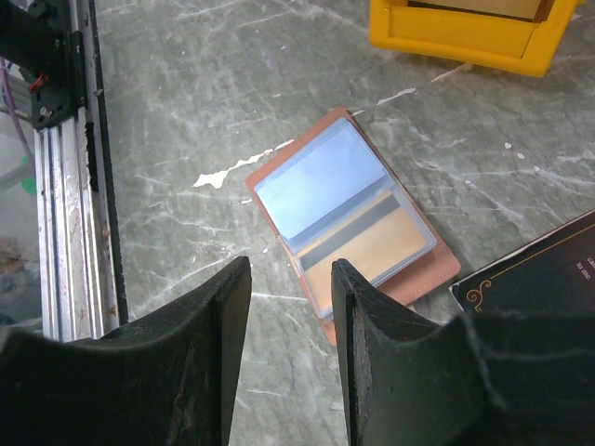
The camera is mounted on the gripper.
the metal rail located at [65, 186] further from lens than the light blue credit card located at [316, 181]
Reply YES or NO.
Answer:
YES.
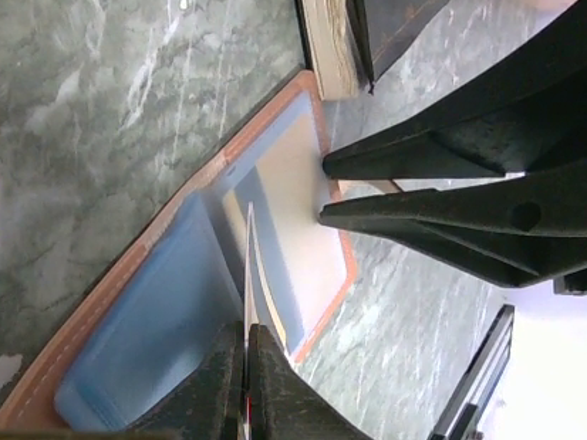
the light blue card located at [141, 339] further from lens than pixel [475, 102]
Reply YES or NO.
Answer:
NO.
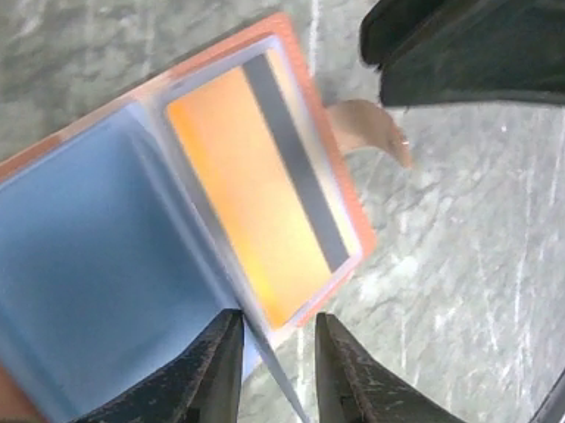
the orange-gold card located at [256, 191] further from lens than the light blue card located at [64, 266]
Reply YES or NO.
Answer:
YES.
